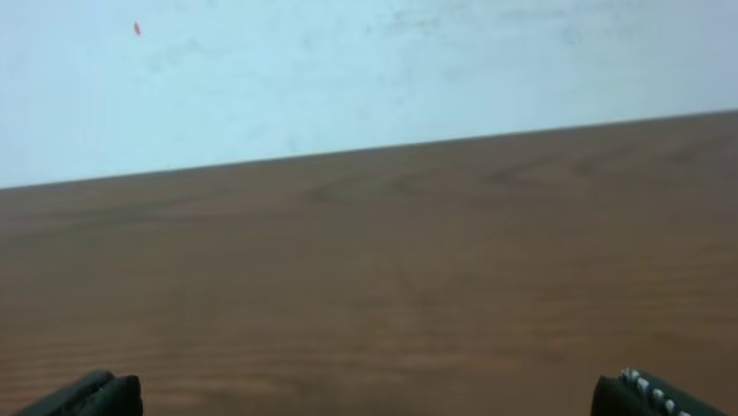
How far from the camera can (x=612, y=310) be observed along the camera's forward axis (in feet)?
1.169

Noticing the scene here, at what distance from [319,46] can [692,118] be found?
1.517 feet

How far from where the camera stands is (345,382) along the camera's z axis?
32.4cm

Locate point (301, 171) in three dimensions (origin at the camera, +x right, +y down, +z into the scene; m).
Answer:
(-0.079, -0.043, 0.586)

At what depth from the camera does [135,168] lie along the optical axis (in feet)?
2.015

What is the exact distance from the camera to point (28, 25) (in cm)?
52.7

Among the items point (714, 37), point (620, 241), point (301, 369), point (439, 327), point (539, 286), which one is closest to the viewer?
point (301, 369)

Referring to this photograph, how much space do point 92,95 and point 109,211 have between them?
13.6cm

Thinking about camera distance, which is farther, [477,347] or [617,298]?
[617,298]

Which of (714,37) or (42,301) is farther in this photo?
(714,37)

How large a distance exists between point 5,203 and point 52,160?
0.072 meters

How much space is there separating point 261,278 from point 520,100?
1.240 feet

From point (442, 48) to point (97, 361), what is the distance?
1.488 feet

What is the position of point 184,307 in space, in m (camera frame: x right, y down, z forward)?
(-0.149, 0.081, 0.401)

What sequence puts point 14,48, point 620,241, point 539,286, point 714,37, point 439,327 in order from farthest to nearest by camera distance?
1. point 714,37
2. point 14,48
3. point 620,241
4. point 539,286
5. point 439,327

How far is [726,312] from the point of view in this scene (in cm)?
34.5

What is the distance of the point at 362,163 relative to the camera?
0.588 m

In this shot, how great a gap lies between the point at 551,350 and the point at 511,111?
353 mm

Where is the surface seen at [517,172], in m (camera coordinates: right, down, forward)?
(0.161, -0.038, 0.539)

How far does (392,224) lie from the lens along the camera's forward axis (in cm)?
47.4

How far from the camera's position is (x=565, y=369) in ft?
1.040

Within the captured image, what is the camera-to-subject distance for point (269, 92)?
1.894 feet

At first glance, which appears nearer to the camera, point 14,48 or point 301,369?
point 301,369
